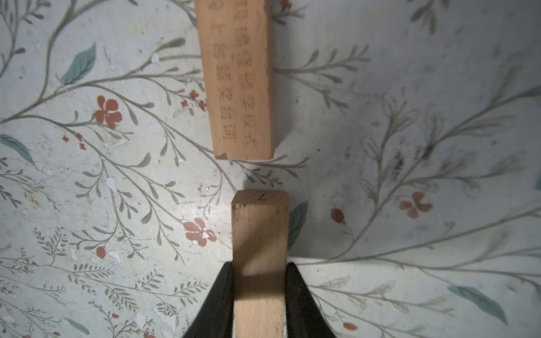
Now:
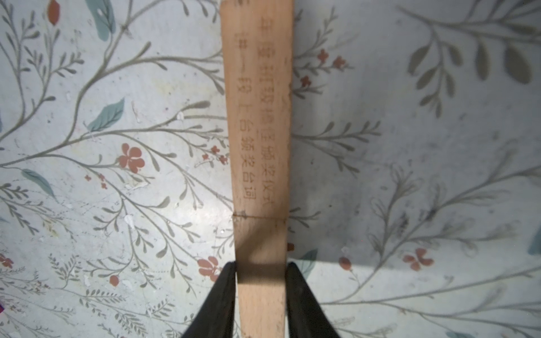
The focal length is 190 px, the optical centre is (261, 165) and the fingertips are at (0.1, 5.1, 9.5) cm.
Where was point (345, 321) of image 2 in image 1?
[340, 281]
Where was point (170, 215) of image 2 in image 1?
[152, 174]
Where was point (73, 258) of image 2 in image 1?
[58, 230]
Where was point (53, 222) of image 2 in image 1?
[34, 192]
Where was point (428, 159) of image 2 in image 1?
[423, 85]
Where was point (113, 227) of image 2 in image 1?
[96, 192]
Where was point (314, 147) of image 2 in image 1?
[298, 82]
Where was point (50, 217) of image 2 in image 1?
[32, 187]
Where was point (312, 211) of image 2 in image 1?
[300, 157]
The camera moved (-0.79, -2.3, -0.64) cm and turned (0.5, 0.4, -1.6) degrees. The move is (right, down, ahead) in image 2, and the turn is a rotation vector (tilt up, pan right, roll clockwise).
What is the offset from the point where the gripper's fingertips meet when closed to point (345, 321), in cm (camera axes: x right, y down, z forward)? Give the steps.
In image 1: (340, 281)
Lens distortion: small, but non-square pixels can throw off triangulation
Depth by eye ≈ 11.0 cm
Right of the camera ≈ 4.8 cm
Down from the camera ≈ 8.4 cm
From the fingertips = (right, down, depth) - fingertips = (4.8, 8.4, 11.0) - (0.1, 5.1, 9.5) = (4.7, 3.3, 1.5) cm
Between the fingers? no
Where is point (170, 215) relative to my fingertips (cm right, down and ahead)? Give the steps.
In image 1: (152, 174)
Lens distortion: small
With the camera's turn undone = (152, 174) rotated by (-0.5, -0.4, 1.6) degrees = (150, 173)
Disparity in y = 173 - 215 = -42 px
Pixels from centre = 173 - 165 = 8 px
Depth = (focal length * move down - pixels from centre * move ahead) / disparity = (190 * (-2.3) - 8 * (-0.64)) / (-42) = (-437 - (-5.12)) / (-42) = -431.88 / (-42) = 10.3 cm
Right of the camera ≈ -4.9 cm
Down from the camera ≈ 2.5 cm
From the fingertips = (right, down, depth) - fingertips = (-4.9, 2.5, 10.3) - (0.1, 5.1, 9.5) = (-5.0, -2.6, 0.8) cm
Between the fingers? no
